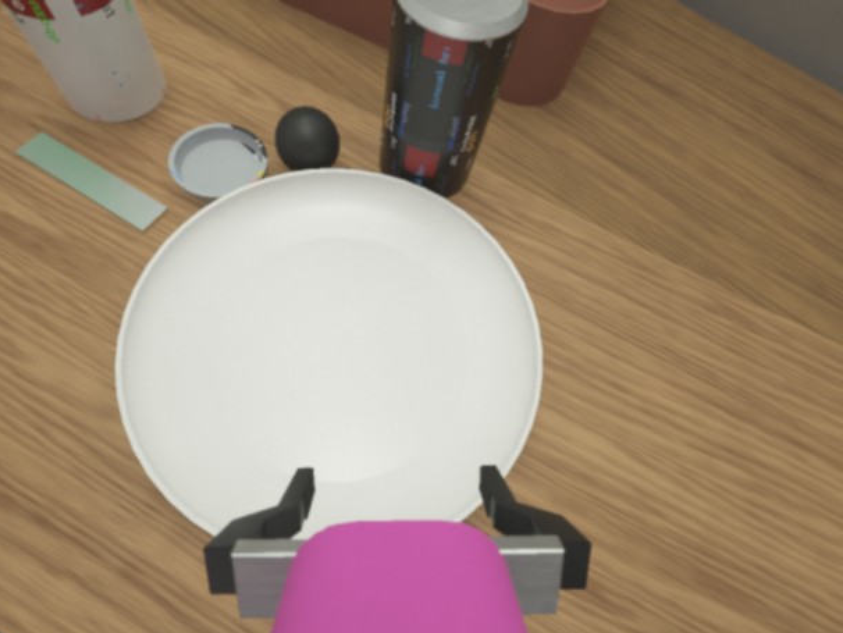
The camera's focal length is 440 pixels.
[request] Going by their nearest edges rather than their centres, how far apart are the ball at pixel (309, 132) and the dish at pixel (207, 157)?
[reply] roughly 0.8 cm
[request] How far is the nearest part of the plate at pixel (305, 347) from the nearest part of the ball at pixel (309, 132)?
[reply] roughly 0.5 cm
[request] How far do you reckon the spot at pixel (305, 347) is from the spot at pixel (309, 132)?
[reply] roughly 13.3 cm
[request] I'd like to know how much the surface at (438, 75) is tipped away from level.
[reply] roughly 90°
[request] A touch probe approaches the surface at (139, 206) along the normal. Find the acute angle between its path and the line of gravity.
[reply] roughly 0°
